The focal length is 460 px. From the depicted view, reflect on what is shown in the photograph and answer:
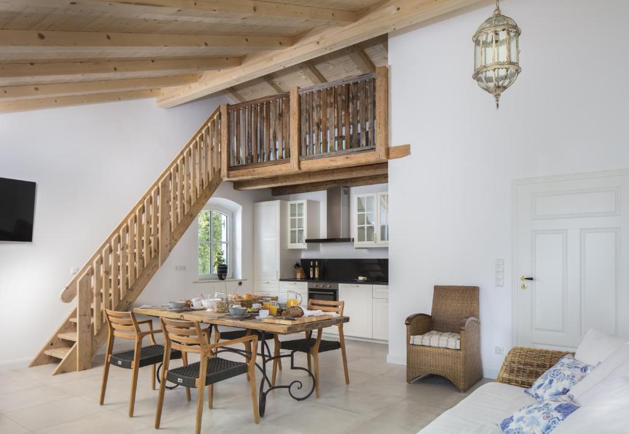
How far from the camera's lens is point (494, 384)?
340 centimetres

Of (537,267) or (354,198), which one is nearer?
(537,267)

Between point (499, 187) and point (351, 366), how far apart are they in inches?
114

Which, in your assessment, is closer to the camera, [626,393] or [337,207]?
[626,393]

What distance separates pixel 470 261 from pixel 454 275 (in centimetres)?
27

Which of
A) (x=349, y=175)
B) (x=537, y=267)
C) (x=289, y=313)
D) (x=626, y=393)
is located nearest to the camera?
(x=626, y=393)

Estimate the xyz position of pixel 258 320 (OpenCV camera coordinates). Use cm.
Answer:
(-51, 93, 414)

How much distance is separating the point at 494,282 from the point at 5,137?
6.36 meters

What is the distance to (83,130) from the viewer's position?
6.74 metres

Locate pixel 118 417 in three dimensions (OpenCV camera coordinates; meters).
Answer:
(-1.74, 1.79, 4.07)

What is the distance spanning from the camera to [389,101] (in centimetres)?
620

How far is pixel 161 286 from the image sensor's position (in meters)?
7.77

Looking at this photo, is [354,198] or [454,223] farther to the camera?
[354,198]

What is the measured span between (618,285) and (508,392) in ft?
7.44

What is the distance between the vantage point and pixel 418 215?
596cm

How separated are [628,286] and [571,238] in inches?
26.7

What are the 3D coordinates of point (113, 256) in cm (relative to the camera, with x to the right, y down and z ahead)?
(-269, 53, 611)

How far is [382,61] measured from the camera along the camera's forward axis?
26.6 ft

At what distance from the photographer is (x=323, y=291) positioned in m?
8.22

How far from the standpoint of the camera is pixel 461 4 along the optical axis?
200 inches

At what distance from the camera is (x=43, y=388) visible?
16.3 feet

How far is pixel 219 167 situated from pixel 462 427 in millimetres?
6281

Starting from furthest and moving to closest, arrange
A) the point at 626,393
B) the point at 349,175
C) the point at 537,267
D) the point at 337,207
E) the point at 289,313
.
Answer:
the point at 337,207 → the point at 349,175 → the point at 537,267 → the point at 289,313 → the point at 626,393
